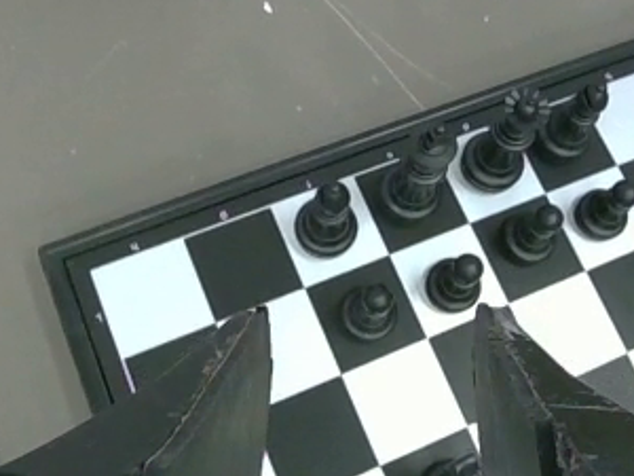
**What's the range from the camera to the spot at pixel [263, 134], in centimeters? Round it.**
36 centimeters

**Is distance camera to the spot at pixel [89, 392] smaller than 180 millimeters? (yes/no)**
no

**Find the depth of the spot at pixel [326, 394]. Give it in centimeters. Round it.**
30 centimeters

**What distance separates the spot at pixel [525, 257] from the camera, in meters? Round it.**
0.32 meters

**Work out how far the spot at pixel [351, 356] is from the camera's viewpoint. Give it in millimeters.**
308 millimeters

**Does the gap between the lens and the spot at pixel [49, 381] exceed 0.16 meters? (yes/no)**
yes

